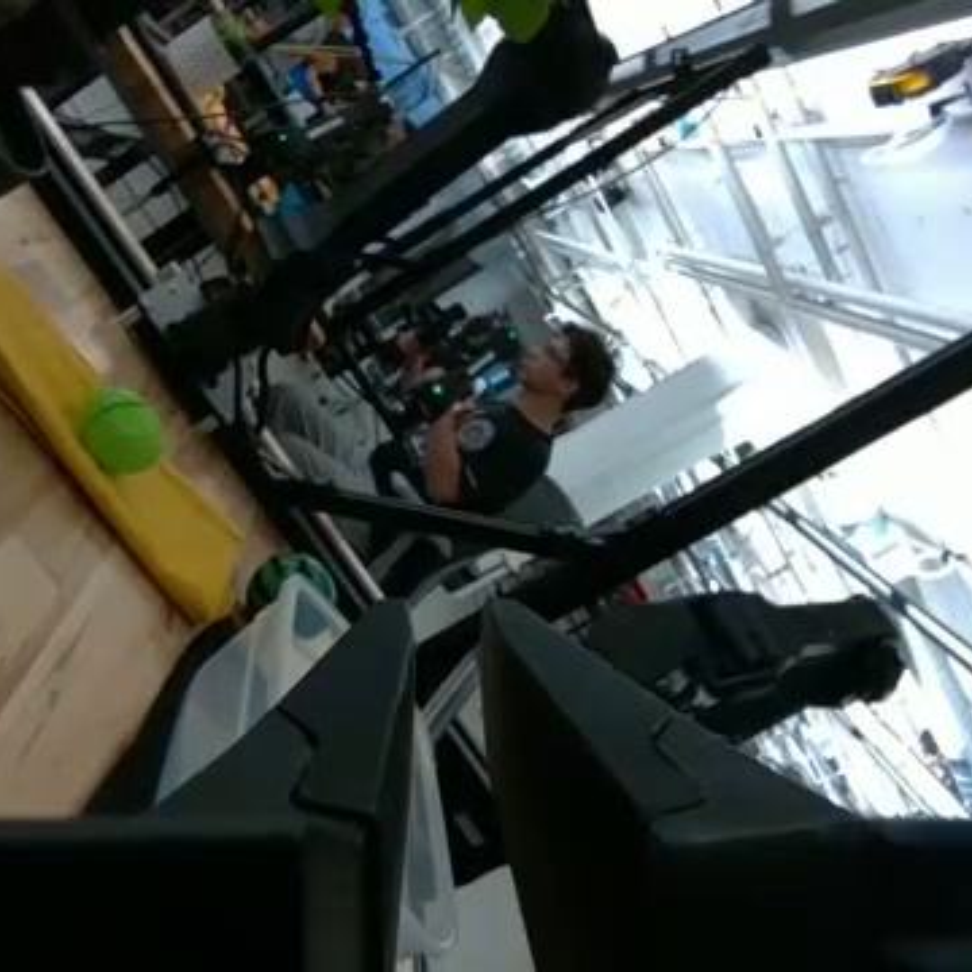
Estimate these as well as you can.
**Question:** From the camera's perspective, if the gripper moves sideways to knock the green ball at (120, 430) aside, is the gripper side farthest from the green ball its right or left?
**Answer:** Right.

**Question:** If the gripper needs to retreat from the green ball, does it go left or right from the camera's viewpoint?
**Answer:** Right.

